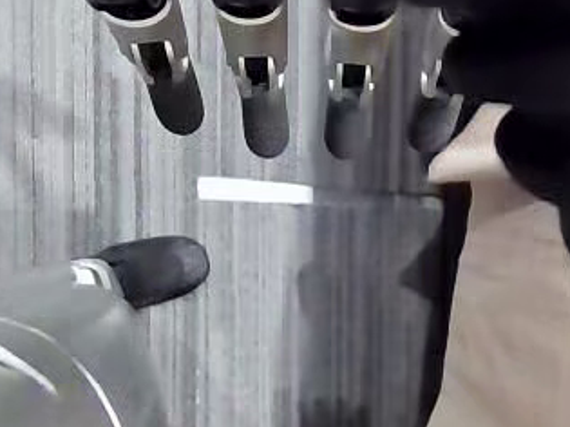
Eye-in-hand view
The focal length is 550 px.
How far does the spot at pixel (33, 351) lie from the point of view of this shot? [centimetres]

19.7 cm.

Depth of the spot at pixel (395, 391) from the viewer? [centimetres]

66.2 cm.

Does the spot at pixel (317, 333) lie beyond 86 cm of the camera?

No.

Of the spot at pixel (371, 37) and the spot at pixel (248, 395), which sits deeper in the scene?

The spot at pixel (248, 395).

